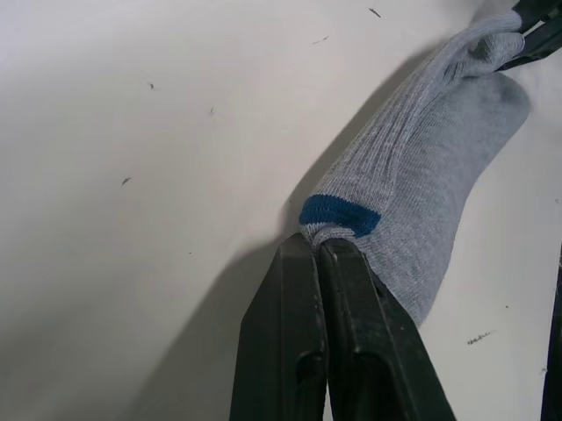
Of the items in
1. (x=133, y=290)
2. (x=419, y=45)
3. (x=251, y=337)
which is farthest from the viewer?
(x=419, y=45)

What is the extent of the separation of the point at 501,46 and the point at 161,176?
0.169 metres

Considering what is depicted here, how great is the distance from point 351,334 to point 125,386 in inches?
2.22

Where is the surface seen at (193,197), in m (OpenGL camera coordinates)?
(-0.026, 0.002, -0.101)

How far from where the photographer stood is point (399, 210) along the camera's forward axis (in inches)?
4.31

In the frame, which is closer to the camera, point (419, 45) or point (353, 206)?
point (353, 206)

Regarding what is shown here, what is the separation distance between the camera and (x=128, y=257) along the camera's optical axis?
8.9cm

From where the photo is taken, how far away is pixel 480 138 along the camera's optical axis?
0.525 feet

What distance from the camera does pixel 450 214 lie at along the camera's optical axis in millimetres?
124

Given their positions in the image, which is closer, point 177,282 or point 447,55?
point 177,282

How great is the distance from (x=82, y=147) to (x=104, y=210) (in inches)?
0.73

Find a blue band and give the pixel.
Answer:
(338,214)

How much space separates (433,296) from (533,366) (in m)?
0.089

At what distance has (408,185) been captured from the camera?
115 millimetres

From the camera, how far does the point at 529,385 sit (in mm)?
151

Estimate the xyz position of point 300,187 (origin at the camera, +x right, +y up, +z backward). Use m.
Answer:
(0.006, 0.007, -0.119)

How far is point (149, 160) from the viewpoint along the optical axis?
0.099m

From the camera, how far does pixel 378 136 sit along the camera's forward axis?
0.378ft
